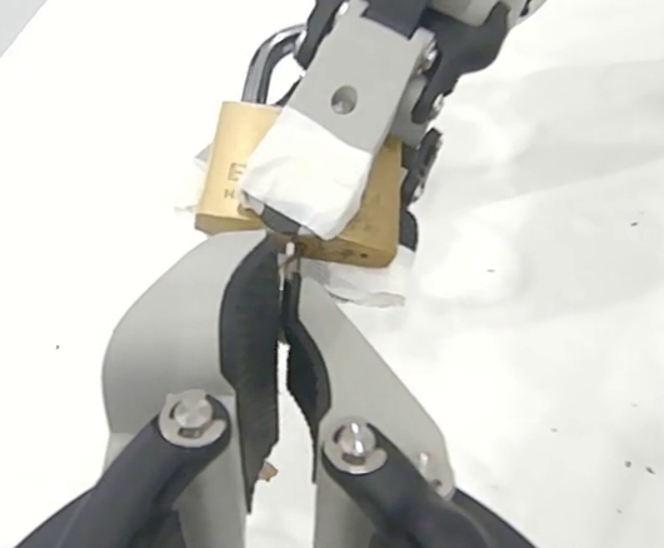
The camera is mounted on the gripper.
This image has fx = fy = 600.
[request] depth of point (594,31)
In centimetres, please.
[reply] It's about 49 centimetres away.
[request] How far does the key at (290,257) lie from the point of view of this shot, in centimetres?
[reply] It's 13 centimetres away.
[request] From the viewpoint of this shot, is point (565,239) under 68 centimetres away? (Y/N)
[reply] Y
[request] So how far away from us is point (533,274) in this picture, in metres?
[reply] About 0.36 metres from the camera.
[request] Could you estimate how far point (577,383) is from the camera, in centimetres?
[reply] Point (577,383) sits about 31 centimetres away.
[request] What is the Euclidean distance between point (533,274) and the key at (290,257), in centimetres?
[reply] My estimate is 26 centimetres.
